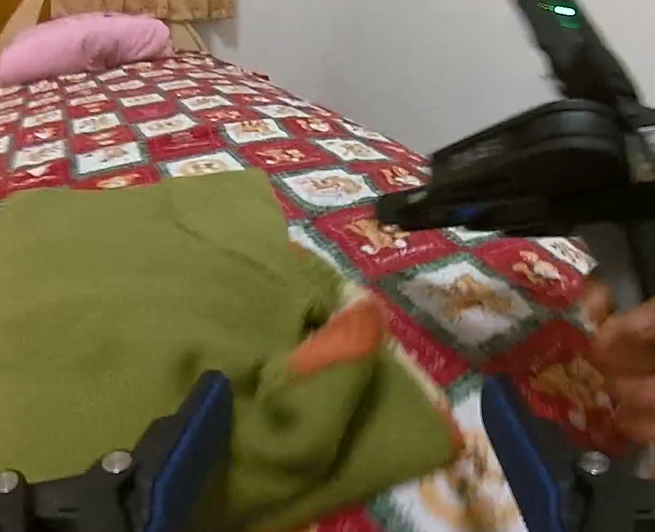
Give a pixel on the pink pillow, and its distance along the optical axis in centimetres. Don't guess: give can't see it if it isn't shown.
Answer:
(88, 45), 91.0 cm
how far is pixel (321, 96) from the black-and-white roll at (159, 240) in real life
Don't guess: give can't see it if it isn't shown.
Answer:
can't see it
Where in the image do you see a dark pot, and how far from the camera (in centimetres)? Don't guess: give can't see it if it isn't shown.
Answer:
can't see it
